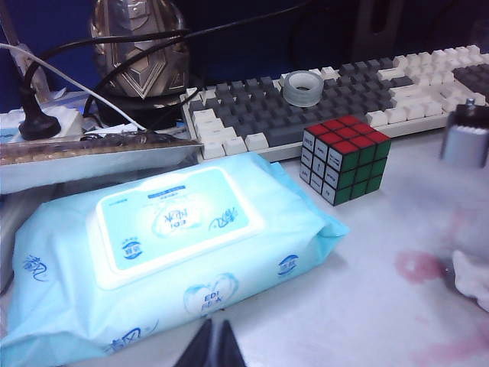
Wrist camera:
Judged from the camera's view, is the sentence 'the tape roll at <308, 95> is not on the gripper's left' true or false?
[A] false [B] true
B
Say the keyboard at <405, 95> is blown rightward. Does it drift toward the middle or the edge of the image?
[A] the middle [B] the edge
B
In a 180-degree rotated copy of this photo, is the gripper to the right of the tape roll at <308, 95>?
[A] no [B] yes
B
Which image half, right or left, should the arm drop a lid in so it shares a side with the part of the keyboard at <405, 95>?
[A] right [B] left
A
